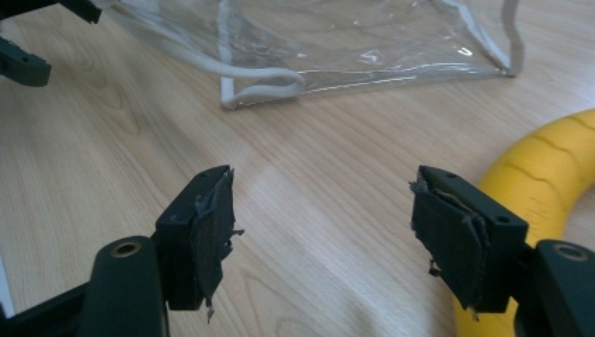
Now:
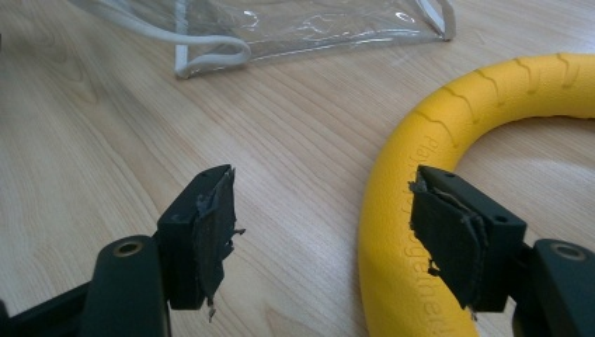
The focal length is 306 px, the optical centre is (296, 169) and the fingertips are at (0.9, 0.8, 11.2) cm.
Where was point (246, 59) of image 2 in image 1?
[298, 92]
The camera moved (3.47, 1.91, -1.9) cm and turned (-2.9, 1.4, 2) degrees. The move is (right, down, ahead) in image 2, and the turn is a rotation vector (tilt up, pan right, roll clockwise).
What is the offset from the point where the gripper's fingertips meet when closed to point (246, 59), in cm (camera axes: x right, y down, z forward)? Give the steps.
In image 1: (298, 92)
Lens distortion: small
Without the rotation = (298, 92) rotated by (2.9, -1.4, -2) degrees = (287, 75)
Disparity in x = 287 - 246 = 41 px
Pixels from centre = 287 - 296 = -9 px
Depth = (focal length * move right - pixels from centre * move ahead) / disparity = (306 * 3.47 - (-9) * (-1.9)) / 41 = (1061.82 - 17.1) / 41 = 1044.72 / 41 = 25.5 cm
Right of the camera = (x - centre x) * depth / focal length = (246 - 296) * 25.5 / 306 = -4.2 cm
Down from the camera = (y - centre y) * depth / focal length = (59 - 169) * 25.5 / 306 = -9.2 cm
Offset = (right, down, depth) - fingertips = (-4.2, -9.2, 25.5) - (0.9, 0.8, 11.2) = (-5.1, -10.0, 14.3) cm
If I closed now, would that point be between the fingertips? no
